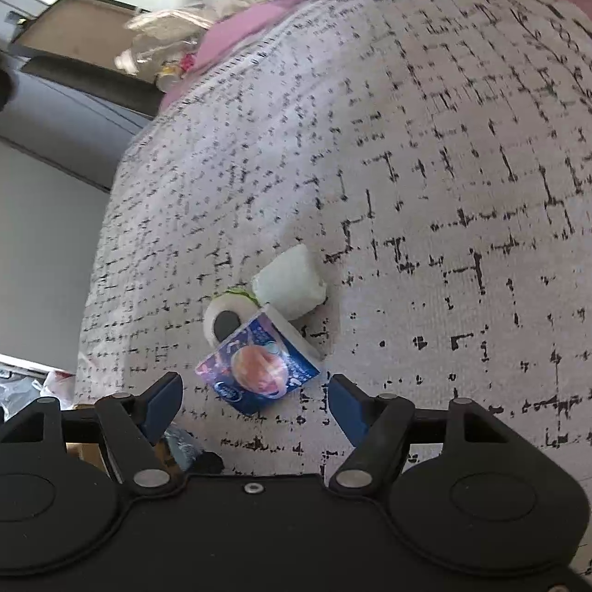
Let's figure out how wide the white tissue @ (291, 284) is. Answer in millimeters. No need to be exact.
About 41 mm, judging by the image.
